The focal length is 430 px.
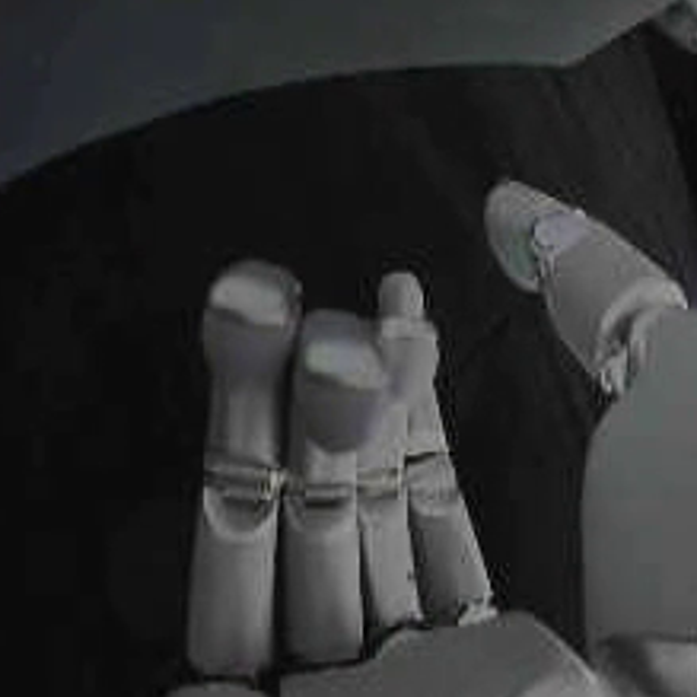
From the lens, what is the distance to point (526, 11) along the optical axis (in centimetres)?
38.1

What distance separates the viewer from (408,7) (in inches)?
11.81

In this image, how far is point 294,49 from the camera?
288 mm

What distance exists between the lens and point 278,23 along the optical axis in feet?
0.819

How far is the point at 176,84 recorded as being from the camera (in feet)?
0.831

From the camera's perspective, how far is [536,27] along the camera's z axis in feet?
1.429

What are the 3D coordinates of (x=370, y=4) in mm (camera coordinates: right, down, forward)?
(3, -195, 275)

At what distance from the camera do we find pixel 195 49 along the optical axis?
231 millimetres

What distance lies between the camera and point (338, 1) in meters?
0.255

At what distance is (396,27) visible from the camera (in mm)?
324
